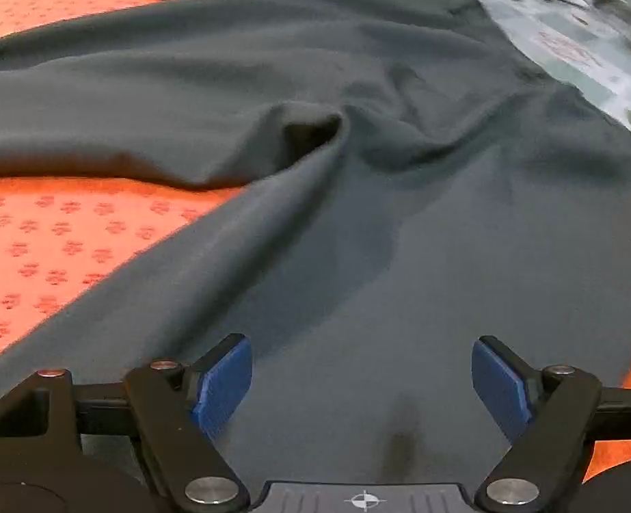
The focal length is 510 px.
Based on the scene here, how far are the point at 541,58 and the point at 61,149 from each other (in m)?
0.541

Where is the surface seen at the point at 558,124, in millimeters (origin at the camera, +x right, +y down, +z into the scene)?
(199, -107, 378)

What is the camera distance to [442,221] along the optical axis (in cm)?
29.9

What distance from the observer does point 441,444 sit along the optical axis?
21.2cm

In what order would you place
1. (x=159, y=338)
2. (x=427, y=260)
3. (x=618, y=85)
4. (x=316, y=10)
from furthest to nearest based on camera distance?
(x=618, y=85) > (x=316, y=10) > (x=427, y=260) > (x=159, y=338)

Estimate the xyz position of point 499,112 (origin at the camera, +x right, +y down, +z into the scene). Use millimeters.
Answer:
(141, -111, 368)

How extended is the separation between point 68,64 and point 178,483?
1.309ft

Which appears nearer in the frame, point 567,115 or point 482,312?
point 482,312

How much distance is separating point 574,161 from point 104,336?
0.343 m

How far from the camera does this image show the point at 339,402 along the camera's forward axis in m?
0.222

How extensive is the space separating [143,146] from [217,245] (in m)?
0.101

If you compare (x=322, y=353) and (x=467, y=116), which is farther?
(x=467, y=116)

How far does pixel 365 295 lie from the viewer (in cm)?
26.1

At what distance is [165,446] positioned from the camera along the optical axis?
74 mm

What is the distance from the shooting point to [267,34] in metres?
0.430

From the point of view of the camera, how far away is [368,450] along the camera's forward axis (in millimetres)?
208

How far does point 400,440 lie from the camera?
8.38 inches

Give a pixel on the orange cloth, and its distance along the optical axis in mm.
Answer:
[29, 250], 256 mm
